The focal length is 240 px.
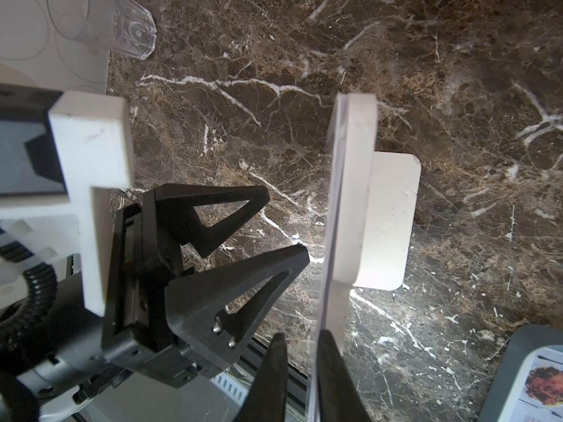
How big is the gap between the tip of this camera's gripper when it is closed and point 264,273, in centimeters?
4.6

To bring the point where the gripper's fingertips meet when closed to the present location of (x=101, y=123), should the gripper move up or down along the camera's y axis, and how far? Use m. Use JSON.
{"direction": "up", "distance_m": 0.079}

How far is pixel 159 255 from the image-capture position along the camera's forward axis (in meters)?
0.134

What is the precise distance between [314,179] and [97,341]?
236 mm

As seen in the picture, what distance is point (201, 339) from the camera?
0.119m

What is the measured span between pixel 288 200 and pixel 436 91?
199mm

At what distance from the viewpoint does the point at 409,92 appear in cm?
23.5

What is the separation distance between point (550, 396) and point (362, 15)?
0.416 meters

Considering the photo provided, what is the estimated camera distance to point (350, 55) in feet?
0.833

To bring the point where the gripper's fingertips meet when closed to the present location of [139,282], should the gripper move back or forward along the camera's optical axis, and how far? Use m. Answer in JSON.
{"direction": "forward", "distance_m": 0.037}

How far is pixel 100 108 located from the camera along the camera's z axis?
93 mm

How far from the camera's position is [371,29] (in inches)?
9.51

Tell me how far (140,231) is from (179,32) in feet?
1.057

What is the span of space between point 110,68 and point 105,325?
1.501 ft

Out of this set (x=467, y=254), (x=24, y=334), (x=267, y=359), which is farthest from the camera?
(x=467, y=254)

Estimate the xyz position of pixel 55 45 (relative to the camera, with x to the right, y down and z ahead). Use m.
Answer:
(-0.365, -0.250, 0.415)

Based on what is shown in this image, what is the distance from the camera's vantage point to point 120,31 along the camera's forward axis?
33.2 cm

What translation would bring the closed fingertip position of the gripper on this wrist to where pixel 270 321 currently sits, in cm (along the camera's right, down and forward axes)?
(-2.3, 10.6, 26.8)

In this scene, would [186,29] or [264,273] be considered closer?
[264,273]

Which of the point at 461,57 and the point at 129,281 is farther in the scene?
the point at 461,57

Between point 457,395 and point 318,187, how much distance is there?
0.282 m

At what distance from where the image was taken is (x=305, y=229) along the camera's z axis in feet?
1.022

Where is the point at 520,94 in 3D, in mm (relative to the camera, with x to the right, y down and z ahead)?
(220, -99, 197)

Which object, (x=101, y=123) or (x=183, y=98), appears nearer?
(x=101, y=123)

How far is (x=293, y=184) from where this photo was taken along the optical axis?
12.14 inches

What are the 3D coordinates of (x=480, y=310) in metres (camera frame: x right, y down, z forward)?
(0.216, 0.101, 0.238)

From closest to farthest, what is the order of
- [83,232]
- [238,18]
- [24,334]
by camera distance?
[83,232]
[24,334]
[238,18]
